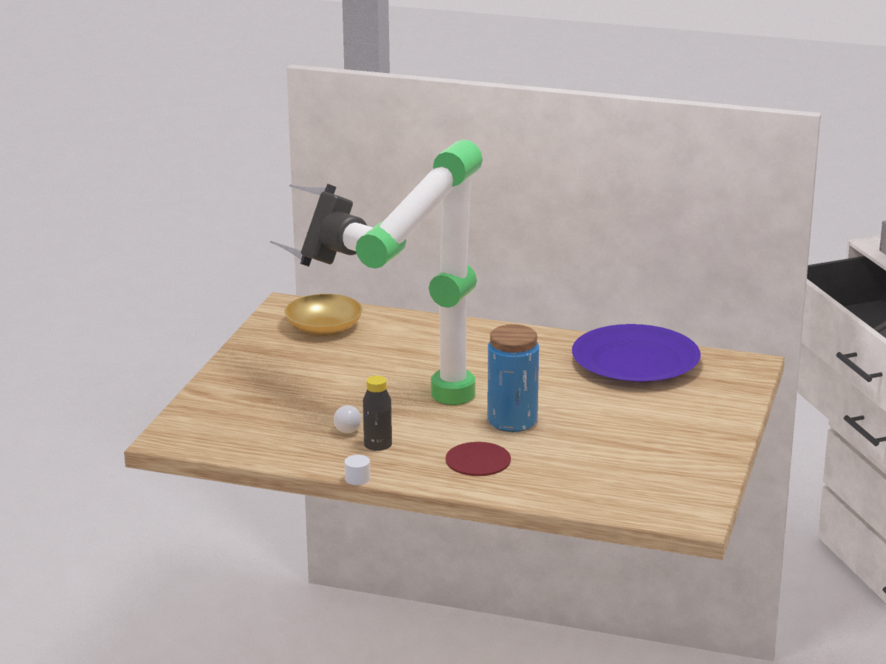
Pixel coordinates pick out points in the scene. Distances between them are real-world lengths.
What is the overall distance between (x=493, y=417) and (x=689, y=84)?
3.955 m

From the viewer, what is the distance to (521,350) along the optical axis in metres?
2.877

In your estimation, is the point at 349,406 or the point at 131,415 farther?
the point at 131,415

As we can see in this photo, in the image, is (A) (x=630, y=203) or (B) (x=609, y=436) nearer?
(B) (x=609, y=436)

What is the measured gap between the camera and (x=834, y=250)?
5355 mm

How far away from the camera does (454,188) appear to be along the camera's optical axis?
286.9 centimetres

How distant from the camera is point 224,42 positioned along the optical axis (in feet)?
23.487

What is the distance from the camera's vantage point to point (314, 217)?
295.7cm

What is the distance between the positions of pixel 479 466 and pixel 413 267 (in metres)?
0.717

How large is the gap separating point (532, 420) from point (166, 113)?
12.321 feet

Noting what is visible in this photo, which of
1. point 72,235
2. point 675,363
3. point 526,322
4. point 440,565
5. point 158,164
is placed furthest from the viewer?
point 158,164

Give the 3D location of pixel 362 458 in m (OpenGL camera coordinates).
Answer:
(-0.118, -0.187, -2.807)

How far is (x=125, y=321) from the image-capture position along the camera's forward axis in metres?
4.963

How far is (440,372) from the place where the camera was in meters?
3.028

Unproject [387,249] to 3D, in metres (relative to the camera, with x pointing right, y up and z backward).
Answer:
(-0.083, 0.123, -2.817)

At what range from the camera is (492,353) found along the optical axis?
2894 mm

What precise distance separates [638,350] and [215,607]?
1.102 metres
